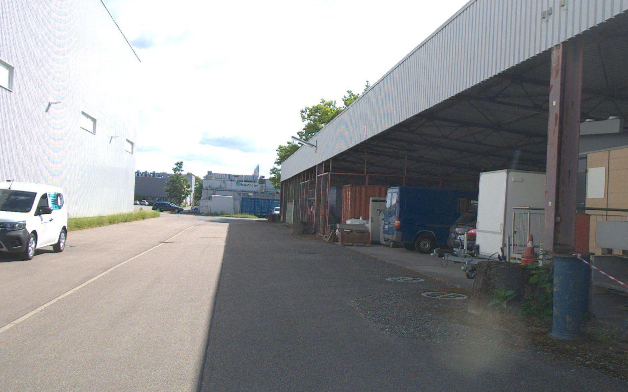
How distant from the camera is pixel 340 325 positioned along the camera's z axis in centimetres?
796

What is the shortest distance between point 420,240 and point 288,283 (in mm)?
10453

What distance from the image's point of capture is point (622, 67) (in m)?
15.6

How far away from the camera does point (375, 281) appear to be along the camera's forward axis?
42.8 ft

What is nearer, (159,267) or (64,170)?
(159,267)

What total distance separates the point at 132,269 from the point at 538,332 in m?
9.77

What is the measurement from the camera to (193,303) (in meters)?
9.58

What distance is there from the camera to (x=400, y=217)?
21.7 metres

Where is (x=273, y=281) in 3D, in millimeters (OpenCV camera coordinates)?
(-837, 1687, 12599)

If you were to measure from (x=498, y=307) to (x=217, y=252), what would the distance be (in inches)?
499

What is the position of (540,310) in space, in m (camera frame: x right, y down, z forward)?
(3.12, 1.52, 8.40)

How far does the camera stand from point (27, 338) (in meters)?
7.13

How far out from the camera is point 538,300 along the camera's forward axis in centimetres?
858

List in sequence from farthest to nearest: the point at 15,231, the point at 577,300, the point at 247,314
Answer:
the point at 15,231
the point at 247,314
the point at 577,300

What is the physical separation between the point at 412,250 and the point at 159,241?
36.1ft

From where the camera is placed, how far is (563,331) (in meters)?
7.36

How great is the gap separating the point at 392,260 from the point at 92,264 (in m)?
8.43

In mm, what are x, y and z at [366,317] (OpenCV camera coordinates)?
(747, 1655, 8655)

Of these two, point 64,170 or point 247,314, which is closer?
point 247,314

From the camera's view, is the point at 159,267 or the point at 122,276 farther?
the point at 159,267

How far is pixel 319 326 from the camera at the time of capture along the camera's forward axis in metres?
7.94

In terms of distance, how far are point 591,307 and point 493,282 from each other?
1501mm

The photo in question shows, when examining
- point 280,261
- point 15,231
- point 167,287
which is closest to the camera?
point 167,287
